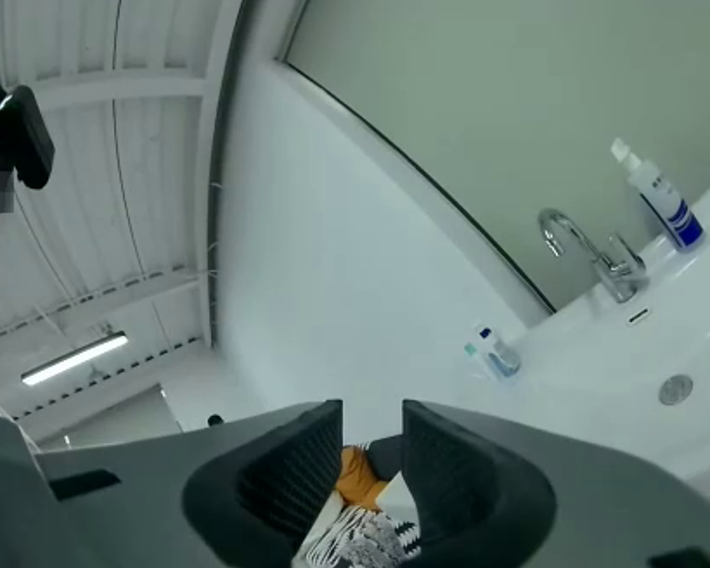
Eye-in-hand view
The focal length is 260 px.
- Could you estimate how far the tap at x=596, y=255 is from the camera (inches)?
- 15.5in.
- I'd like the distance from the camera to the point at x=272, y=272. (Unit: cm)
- 153.3cm.
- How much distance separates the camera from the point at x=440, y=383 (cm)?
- 88.2cm.
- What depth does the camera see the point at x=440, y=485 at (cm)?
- 8.0cm.
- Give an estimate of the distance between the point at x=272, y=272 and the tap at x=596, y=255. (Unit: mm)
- 1492mm.
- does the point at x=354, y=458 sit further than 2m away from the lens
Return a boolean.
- False
